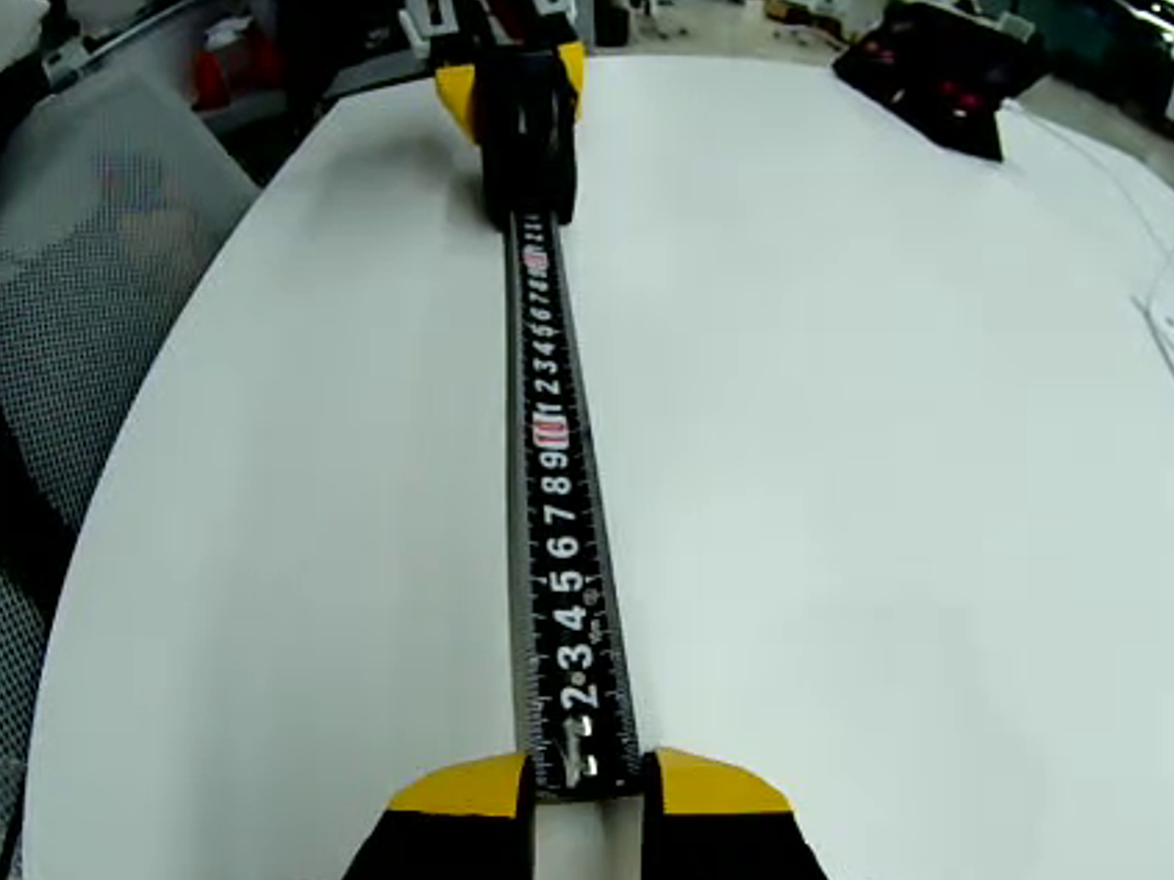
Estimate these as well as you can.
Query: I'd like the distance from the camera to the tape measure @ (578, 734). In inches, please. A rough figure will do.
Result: approximately 5 in
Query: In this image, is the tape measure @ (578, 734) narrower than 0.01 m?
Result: nope
